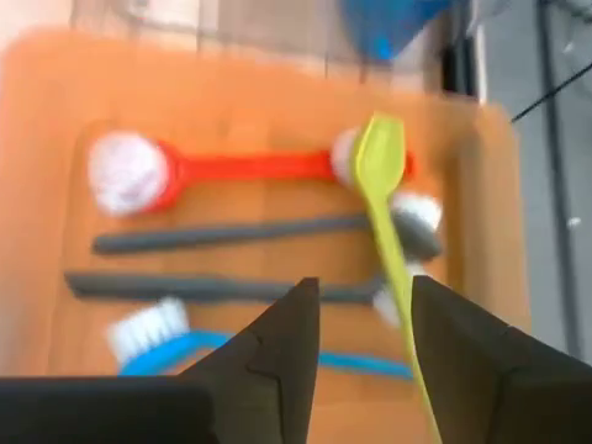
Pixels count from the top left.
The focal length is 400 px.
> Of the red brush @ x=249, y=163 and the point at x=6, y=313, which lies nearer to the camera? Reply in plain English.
I'd say the point at x=6, y=313.
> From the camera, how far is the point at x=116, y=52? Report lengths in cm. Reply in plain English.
18.9 cm or so.
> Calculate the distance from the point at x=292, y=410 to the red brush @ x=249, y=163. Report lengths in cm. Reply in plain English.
Just about 18.7 cm.
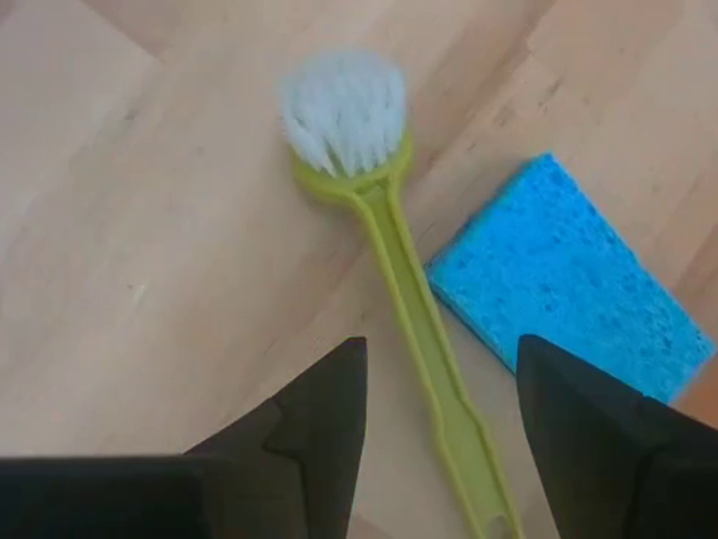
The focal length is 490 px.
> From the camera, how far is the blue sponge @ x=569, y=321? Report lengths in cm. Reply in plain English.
16.9 cm or so.
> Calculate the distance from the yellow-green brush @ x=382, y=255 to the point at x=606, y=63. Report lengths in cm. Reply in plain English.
Just about 12.5 cm.
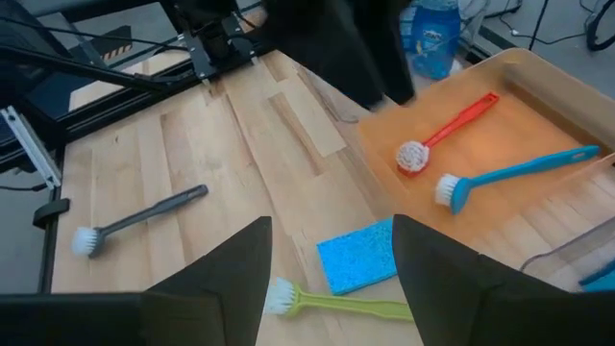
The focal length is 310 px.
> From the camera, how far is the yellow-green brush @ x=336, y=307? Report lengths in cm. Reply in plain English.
32.6 cm or so.
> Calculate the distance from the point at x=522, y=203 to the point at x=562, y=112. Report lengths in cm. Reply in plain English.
Just about 13.9 cm.
